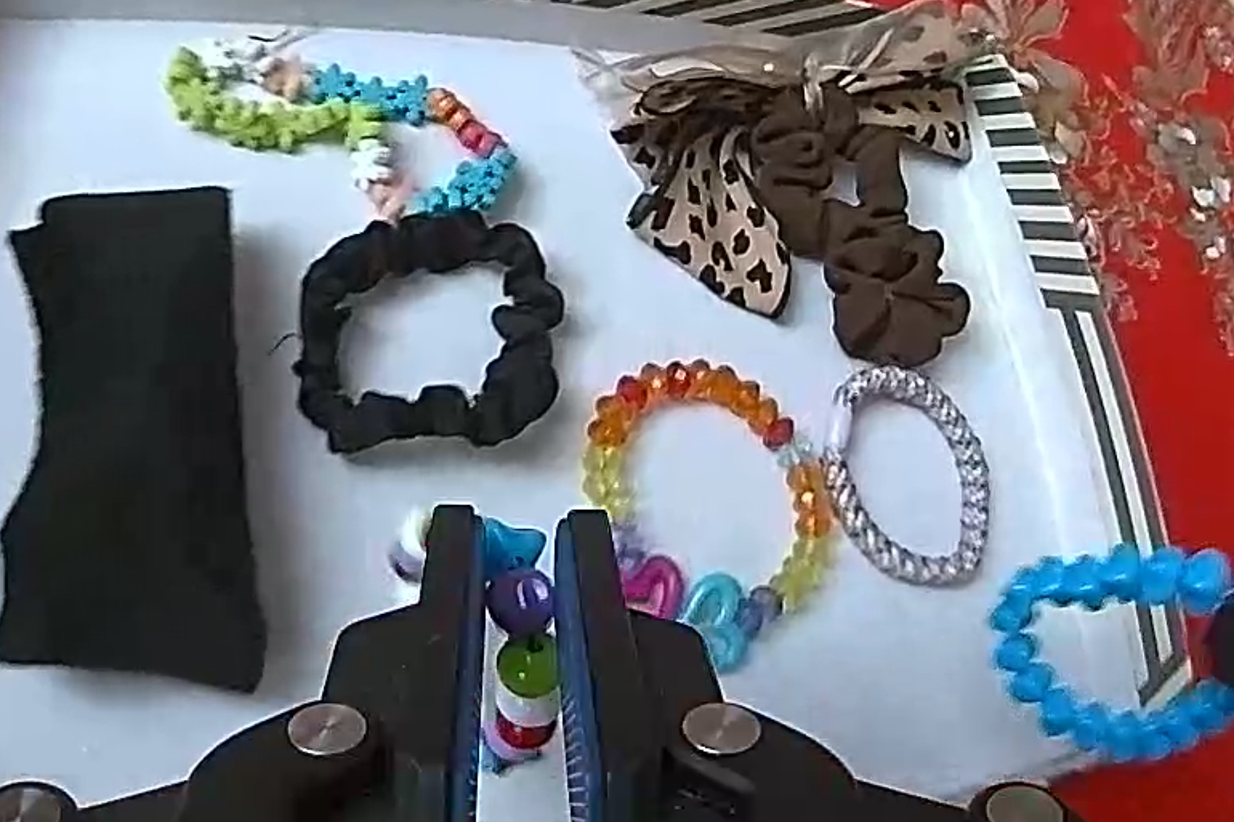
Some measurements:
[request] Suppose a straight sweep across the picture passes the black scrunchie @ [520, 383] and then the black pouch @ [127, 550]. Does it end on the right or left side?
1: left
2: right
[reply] 1
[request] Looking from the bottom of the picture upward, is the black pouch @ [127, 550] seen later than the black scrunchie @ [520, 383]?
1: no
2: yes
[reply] 1
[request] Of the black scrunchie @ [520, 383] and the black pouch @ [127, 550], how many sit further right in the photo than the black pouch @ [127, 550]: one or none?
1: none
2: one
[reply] 2
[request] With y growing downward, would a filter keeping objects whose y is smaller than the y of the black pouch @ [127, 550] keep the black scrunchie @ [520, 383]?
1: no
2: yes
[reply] 2
